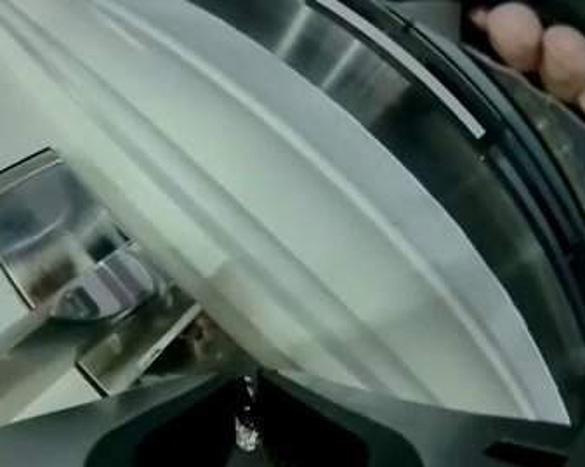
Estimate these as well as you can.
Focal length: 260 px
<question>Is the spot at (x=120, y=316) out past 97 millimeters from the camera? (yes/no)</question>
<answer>No</answer>
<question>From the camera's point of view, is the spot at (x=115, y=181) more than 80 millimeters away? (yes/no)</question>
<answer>Yes</answer>
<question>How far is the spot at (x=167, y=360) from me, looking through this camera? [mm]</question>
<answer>About 104 millimeters</answer>
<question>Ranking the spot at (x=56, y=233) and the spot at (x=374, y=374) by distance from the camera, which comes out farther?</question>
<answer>The spot at (x=374, y=374)</answer>
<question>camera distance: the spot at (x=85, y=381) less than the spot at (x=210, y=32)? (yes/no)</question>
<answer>Yes</answer>
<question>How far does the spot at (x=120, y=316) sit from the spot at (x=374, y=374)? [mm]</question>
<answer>About 140 millimeters</answer>
